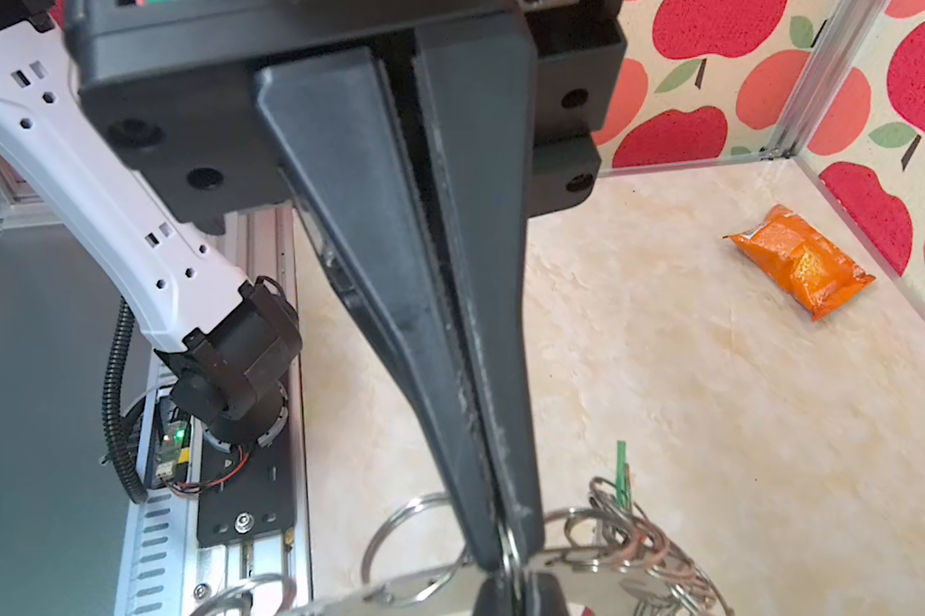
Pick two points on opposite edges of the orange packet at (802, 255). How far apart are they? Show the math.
Actual size: about 7.7 cm
Edges: (777, 283), (822, 235)
Size in the image = sqrt((822 - 777)^2 + (283 - 235)^2) = 66 px
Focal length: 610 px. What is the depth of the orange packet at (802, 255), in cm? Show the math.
Distance = focal length * actual size / size in the image = 610 * 7.7 / 66 = 71.2 cm
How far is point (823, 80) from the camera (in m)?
0.850
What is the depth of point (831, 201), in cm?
85.9
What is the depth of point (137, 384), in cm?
53.4
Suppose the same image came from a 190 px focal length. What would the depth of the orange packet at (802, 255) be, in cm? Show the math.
Distance = focal length * actual size / size in the image = 190 * 7.7 / 66 = 22.2 cm
